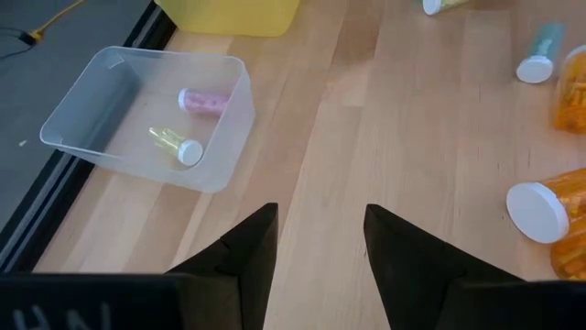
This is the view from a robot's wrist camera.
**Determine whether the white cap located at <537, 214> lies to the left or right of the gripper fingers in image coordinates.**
Right

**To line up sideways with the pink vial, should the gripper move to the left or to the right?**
Left

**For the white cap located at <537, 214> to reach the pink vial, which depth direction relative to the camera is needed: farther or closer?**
Farther

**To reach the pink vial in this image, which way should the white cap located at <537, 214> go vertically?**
Up

